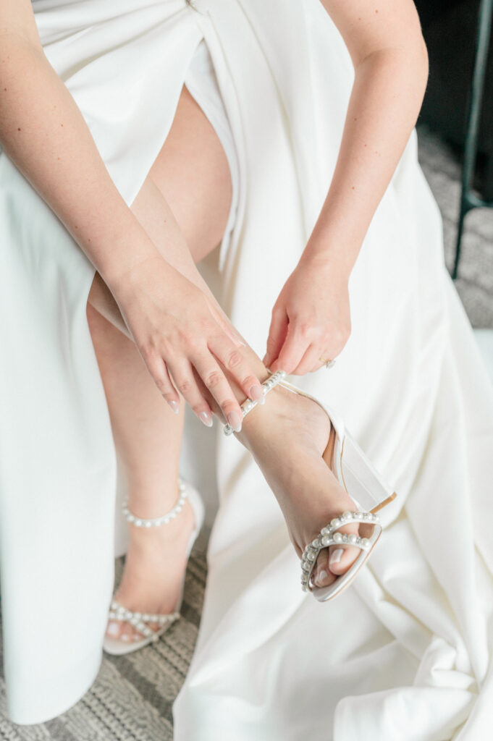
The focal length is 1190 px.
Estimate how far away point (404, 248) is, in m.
1.468
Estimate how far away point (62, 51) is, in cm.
127.7
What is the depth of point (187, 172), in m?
1.306
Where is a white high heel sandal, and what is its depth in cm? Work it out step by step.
Position in the image: (355, 486)
Opposite edges: (283, 370), (357, 573)
Size in the image = √((357 − 283)² + (573 − 370)²) = 216 px
Physical size ≈ 21.0 cm
Distance from the camera = focal length × physical size ÷ size in the image = 1190 × 21.0 ÷ 216 = 115.7 cm
